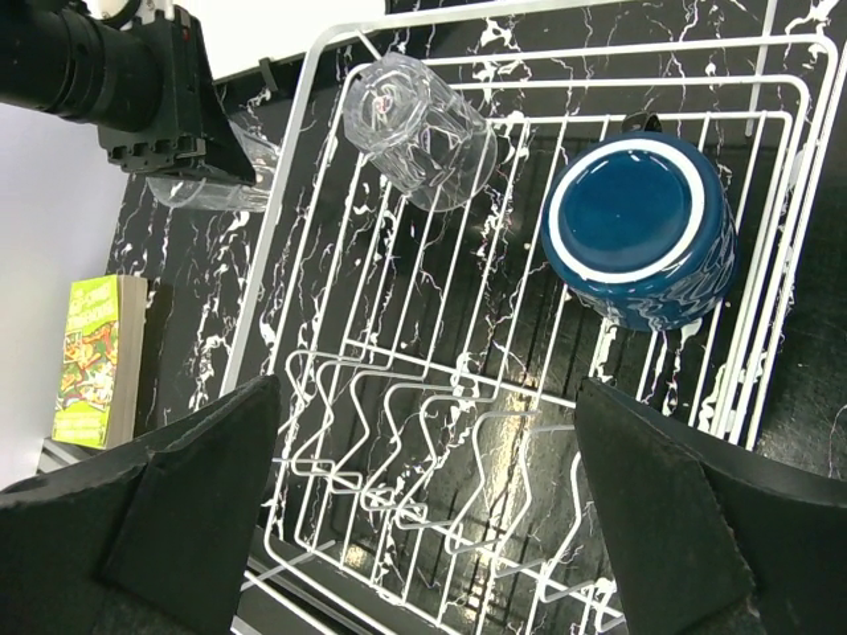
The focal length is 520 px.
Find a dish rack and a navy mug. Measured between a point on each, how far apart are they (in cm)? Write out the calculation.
Dish rack: pixel (428, 423), depth ≈ 40.2 cm
Navy mug: pixel (639, 238), depth ≈ 23.5 cm
Gap in the image plane ≈ 15.1 cm
Depth gap = 40.2 - 23.5 = 16.7 cm
Total distance = √(gap in the image plane² + depth gap²) = √(15.1² + 16.7²) = 22.5 cm
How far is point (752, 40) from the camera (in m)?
0.306
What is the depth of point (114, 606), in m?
0.073
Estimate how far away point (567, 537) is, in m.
0.339
